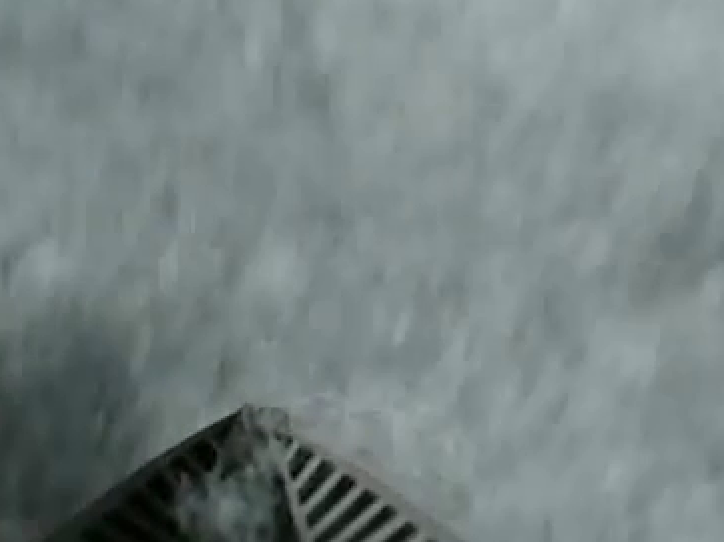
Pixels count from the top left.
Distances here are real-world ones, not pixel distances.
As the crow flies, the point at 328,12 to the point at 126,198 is 6.4 centimetres.
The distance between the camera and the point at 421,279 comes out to 17.6 centimetres.
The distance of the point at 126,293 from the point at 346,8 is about 8.4 centimetres.
